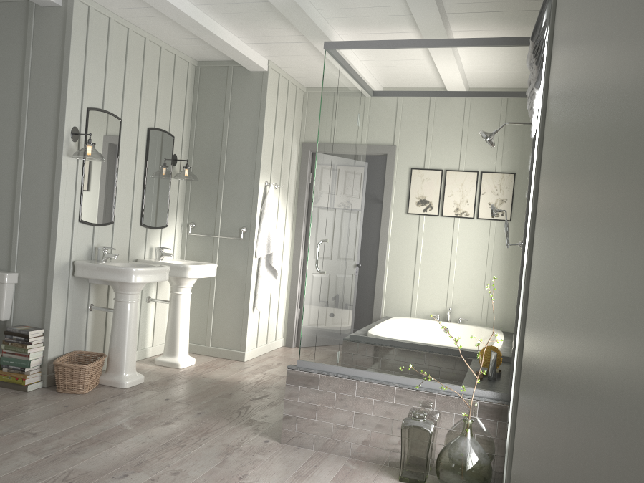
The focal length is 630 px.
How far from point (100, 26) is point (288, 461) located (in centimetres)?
337

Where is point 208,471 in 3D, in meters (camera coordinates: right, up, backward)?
(-0.58, -1.17, -3.18)

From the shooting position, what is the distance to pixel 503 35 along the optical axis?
15.3ft

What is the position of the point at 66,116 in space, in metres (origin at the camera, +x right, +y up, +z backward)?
(-1.78, 0.87, -4.34)

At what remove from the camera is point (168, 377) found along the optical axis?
16.4ft

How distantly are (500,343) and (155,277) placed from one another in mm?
2497

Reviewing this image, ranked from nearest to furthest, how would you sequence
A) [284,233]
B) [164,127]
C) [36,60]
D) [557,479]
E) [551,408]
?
[557,479] < [551,408] < [36,60] < [164,127] < [284,233]

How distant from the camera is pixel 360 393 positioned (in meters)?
3.57

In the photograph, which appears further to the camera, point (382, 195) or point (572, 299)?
point (382, 195)

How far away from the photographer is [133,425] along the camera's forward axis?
376 centimetres

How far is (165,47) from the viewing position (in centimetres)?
545

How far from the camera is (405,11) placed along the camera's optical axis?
4.29m

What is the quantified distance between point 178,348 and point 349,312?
7.47ft

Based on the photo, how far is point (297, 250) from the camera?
676cm

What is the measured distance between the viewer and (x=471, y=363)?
3.44 m

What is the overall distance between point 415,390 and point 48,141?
3012 millimetres

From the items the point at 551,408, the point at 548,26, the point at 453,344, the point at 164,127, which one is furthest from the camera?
the point at 164,127

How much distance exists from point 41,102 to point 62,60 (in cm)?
34

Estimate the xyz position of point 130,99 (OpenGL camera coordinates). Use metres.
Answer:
(-1.55, 1.14, -5.05)

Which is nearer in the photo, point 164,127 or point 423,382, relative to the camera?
point 423,382

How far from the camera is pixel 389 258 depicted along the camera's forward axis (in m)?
3.57

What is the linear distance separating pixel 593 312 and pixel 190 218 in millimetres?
5869

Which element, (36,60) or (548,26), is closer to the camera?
(548,26)
